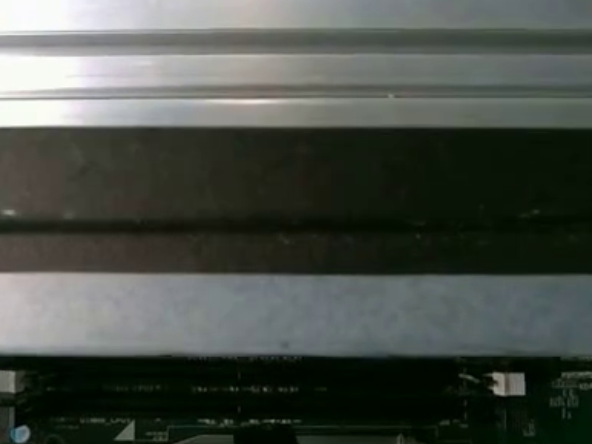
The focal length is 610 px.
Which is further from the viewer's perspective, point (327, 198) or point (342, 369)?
point (342, 369)

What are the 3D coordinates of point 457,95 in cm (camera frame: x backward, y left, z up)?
(-23.5, -6.0, 4.7)

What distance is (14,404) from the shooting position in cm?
17.5

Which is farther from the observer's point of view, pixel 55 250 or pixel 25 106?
pixel 25 106

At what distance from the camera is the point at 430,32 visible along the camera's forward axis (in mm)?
235

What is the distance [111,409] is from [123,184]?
0.527 feet

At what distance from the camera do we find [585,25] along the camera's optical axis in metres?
0.24

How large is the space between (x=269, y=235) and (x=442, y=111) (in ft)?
0.65

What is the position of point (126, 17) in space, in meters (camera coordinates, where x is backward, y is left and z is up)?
(-0.223, 0.064, 0.077)

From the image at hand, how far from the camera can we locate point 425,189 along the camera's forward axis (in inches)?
1.96

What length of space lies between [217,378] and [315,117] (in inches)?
3.99

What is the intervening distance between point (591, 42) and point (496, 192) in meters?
0.22

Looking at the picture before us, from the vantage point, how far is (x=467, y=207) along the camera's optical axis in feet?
0.17

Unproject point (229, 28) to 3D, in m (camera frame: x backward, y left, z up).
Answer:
(-0.227, 0.025, 0.073)

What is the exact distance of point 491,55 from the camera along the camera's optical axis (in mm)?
237

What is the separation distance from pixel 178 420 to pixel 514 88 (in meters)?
0.17

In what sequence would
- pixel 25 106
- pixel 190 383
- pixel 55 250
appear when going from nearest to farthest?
1. pixel 55 250
2. pixel 190 383
3. pixel 25 106

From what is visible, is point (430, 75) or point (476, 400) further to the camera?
point (430, 75)

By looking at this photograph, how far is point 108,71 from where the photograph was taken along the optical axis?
8.74 inches

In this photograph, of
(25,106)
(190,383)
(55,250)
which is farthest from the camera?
(25,106)

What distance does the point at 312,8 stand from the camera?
0.23m

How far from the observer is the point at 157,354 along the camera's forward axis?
0.159 ft
